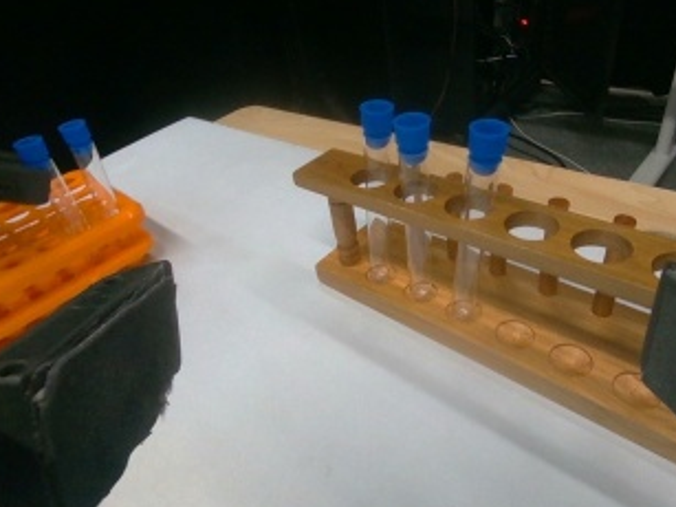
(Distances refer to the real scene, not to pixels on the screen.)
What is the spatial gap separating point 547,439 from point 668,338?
0.160 m

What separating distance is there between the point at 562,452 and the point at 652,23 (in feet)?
6.731

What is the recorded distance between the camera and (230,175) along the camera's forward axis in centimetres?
48.3

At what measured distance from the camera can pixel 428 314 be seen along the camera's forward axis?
269mm

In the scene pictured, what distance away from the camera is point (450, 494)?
0.667 ft

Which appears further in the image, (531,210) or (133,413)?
(531,210)

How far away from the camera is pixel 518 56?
70.19 inches

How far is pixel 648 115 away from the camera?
1.729m

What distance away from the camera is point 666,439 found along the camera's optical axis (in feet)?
0.632

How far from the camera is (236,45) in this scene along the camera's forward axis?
141.3 cm

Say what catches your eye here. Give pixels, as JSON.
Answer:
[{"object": "wooden rack", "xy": [555, 276]}]

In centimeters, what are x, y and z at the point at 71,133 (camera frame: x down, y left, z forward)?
(-7.7, 17.0, 31.3)

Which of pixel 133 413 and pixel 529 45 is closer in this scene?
pixel 133 413

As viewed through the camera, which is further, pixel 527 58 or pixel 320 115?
pixel 527 58

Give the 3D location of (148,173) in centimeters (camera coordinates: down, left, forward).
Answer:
(-8.6, 20.0, 51.8)

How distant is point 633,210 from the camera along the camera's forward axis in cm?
36.5

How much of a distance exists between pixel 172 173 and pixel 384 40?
1157mm

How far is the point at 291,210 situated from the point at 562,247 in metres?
0.260
